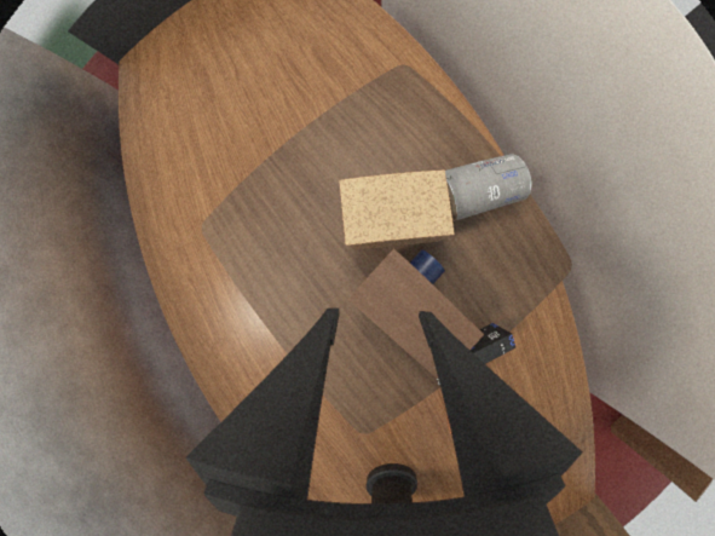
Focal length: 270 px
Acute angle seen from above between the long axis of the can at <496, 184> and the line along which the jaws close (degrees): 21°
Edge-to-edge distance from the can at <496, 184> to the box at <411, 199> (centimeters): 0.5 centimetres
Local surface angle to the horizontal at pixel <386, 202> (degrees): 0°
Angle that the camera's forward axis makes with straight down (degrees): 5°
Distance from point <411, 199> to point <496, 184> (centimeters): 11.9 centimetres
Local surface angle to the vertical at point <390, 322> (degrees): 90°
